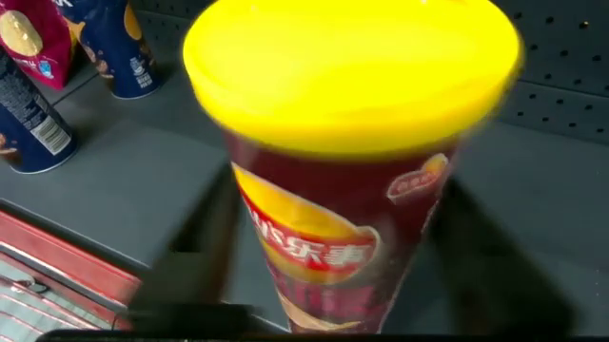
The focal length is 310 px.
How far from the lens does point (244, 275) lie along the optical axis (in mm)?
245

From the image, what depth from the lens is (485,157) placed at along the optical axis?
323 millimetres

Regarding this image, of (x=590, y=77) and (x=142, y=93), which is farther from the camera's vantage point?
(x=142, y=93)

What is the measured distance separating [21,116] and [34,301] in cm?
112.9

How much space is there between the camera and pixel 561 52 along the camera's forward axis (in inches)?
11.63

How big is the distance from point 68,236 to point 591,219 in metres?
0.461

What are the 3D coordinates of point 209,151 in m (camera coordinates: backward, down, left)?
(-0.333, -0.024, 0.102)

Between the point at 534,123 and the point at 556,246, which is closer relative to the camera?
the point at 556,246

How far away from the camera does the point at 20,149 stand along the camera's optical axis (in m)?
0.287

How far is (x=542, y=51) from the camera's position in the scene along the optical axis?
296mm

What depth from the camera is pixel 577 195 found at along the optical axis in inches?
11.54

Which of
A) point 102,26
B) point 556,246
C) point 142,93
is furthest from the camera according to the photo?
point 142,93

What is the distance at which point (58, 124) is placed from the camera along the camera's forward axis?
31.1 centimetres

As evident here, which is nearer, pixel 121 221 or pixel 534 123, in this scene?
pixel 121 221

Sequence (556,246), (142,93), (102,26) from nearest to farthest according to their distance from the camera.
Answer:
(556,246) → (102,26) → (142,93)

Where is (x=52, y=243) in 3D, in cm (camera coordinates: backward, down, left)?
(-27.3, 6.1, 22.2)

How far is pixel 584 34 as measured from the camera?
0.906ft

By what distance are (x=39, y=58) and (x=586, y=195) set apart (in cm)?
63.1

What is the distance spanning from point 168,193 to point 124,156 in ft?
0.254

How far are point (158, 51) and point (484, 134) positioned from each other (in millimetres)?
441

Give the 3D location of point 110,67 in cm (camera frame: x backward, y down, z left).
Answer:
(-34.8, -12.0, 21.9)

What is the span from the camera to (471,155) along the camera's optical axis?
0.323m

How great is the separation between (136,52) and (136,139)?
10.0cm
